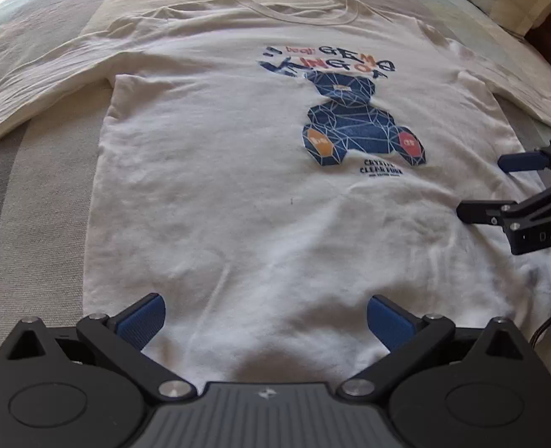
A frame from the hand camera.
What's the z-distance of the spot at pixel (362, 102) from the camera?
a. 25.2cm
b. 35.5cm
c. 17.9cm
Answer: a
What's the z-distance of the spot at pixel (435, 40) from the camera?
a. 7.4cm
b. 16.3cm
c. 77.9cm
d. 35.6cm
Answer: d
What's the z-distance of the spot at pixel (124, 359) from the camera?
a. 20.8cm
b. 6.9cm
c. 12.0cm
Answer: b
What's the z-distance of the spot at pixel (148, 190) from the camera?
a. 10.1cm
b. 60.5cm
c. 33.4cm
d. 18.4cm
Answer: d
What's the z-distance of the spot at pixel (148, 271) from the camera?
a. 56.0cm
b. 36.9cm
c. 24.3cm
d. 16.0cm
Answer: d
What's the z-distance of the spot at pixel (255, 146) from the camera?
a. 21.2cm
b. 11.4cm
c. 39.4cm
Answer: a
